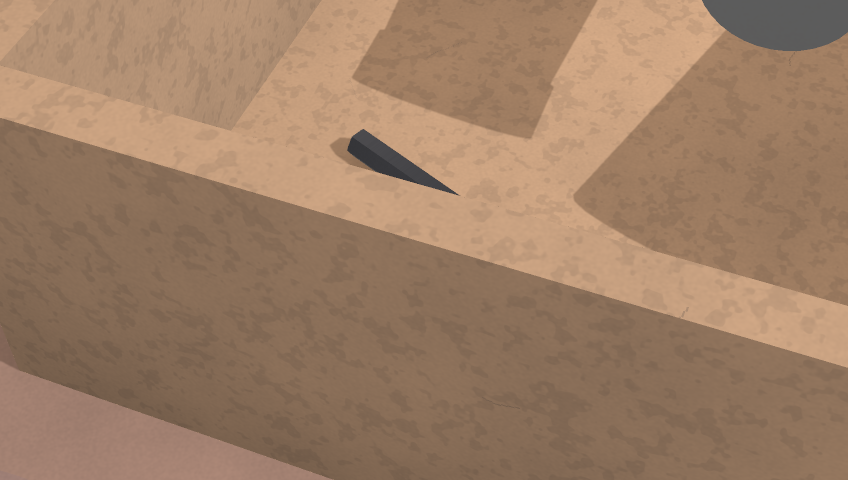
Could you tell me how far apart the surface at x=702, y=368 and the surface at x=493, y=171 really are?
0.118 m
From the camera's viewpoint, is the surface at x=73, y=351 closer in than the surface at x=386, y=292?
no
Camera-to-surface at x=493, y=171 range?
0.296 m
Distance of the surface at x=459, y=11 from the lens?
0.332 m
depth from camera for the surface at x=702, y=368
0.185 m
How far off is the surface at x=182, y=110 from whoever took this picture?
0.279 m
